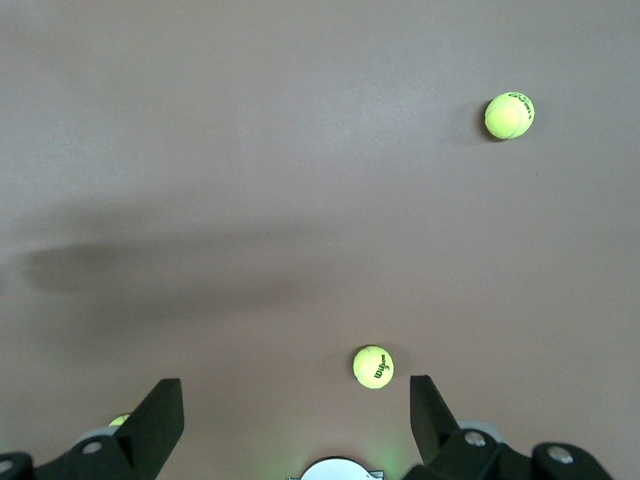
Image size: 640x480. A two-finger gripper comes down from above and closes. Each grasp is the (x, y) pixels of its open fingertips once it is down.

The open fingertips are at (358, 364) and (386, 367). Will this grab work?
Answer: No

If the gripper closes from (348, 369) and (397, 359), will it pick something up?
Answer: Yes

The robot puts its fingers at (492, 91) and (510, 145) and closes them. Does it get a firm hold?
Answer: Yes

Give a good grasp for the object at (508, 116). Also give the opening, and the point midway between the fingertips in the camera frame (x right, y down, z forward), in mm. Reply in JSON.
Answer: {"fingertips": [[501, 87], [510, 145]], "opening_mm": 85, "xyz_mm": [274, -186, 573]}

